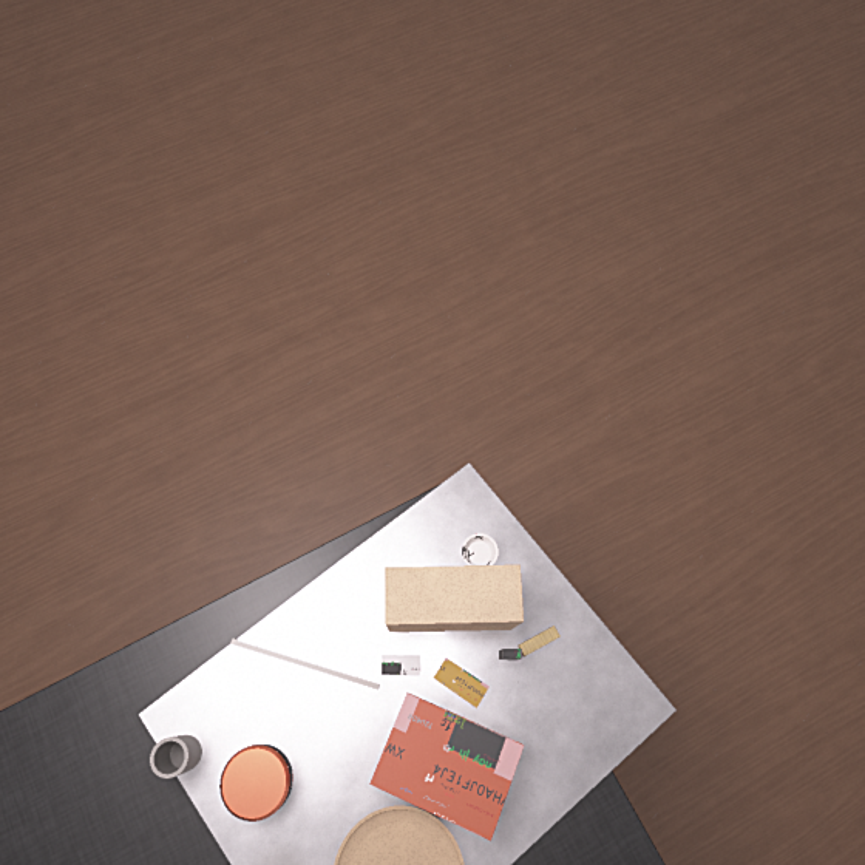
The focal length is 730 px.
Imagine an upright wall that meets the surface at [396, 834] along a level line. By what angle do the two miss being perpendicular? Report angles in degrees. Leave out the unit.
0

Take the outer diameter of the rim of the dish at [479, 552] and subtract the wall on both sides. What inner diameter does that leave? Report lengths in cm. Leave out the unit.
4.4

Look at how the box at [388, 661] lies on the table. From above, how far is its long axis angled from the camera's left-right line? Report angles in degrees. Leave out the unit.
1

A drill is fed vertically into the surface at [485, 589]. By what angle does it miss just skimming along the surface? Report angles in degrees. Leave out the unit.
90

